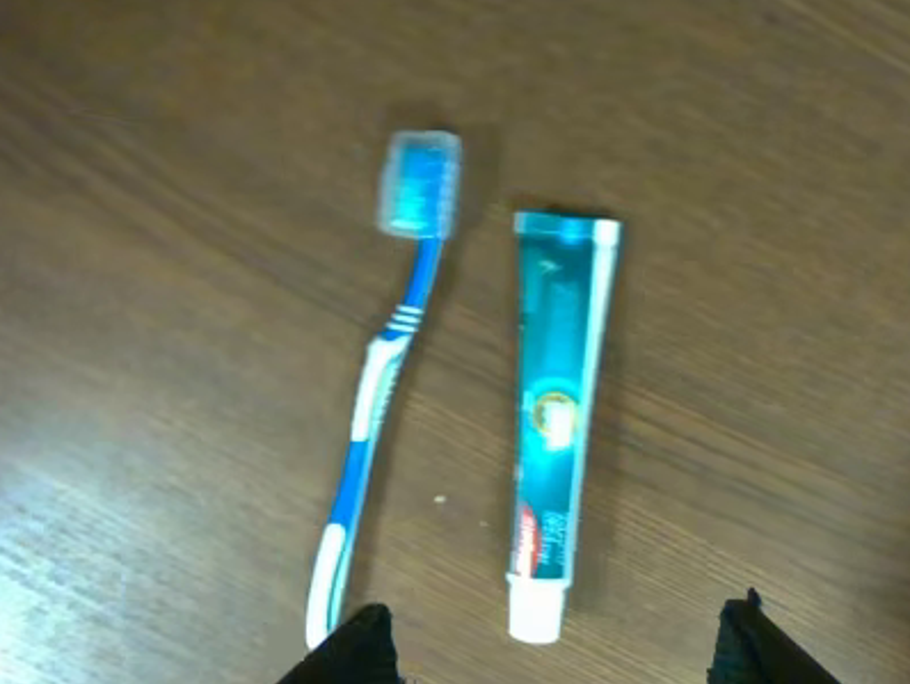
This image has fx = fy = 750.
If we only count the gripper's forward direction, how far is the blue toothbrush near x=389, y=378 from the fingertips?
Around 16.5 cm
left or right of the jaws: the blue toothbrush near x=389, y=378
Left
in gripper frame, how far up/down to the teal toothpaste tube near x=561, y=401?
Down: 4.4 cm
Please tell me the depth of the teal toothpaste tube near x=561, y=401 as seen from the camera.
Around 24.9 cm
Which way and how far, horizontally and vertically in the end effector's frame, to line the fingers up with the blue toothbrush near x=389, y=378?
Left: 6.0 cm and down: 4.3 cm
